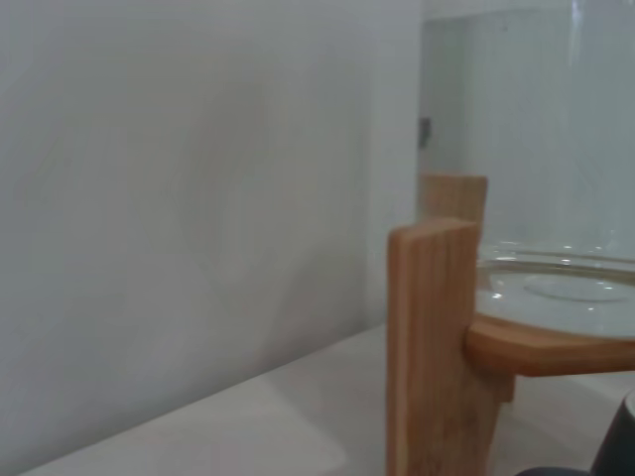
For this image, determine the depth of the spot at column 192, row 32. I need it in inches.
13.3 inches
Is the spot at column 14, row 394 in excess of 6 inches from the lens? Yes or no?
Yes
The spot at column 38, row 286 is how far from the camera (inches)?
12.4 inches
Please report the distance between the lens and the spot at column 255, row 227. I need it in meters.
0.400 meters
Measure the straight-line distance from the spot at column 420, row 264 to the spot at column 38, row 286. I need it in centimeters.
20.4 centimeters
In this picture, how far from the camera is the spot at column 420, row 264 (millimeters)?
219 millimeters
